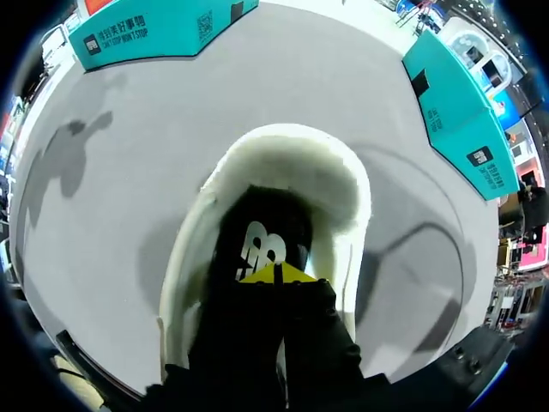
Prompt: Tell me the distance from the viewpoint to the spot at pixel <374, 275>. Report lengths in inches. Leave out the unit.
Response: 6

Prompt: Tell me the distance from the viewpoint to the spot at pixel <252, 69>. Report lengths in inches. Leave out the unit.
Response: 8

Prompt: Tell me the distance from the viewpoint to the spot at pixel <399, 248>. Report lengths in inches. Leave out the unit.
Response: 7

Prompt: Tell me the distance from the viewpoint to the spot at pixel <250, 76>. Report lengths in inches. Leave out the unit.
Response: 7

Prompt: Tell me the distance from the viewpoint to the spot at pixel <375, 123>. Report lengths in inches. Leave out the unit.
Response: 8

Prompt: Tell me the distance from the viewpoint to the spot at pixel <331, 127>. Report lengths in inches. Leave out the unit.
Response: 7

